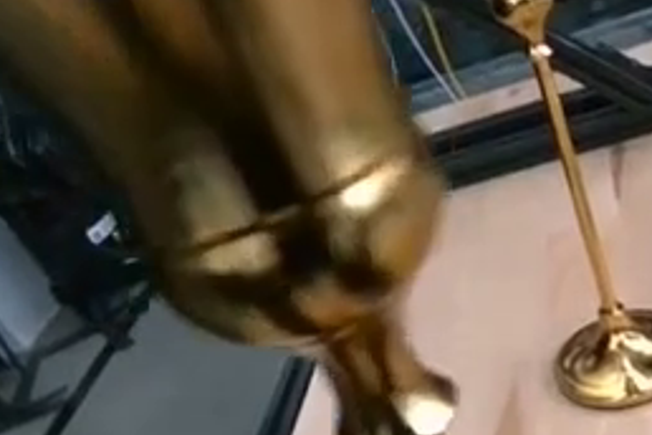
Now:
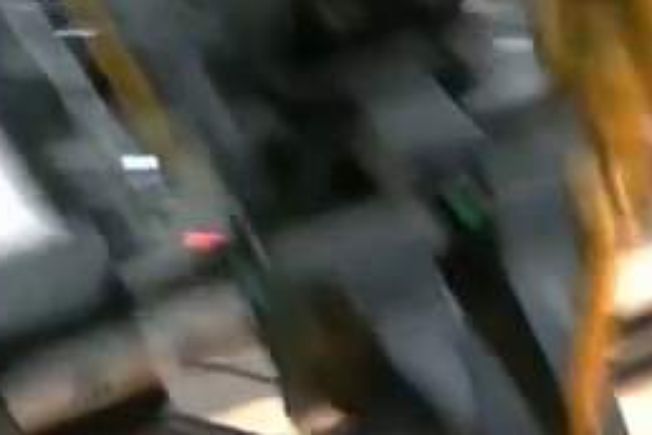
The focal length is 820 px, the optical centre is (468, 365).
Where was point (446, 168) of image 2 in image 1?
out of view
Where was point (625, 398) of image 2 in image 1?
out of view
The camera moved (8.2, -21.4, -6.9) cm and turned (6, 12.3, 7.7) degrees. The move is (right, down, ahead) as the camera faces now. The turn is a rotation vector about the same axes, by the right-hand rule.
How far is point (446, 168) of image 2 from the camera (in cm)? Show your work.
Match in image 1: out of view, so can't triangulate
Depth by eye ≈ 17.0 cm
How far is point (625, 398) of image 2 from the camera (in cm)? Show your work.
Match in image 1: out of view, so can't triangulate
Depth by eye ≈ 65.0 cm
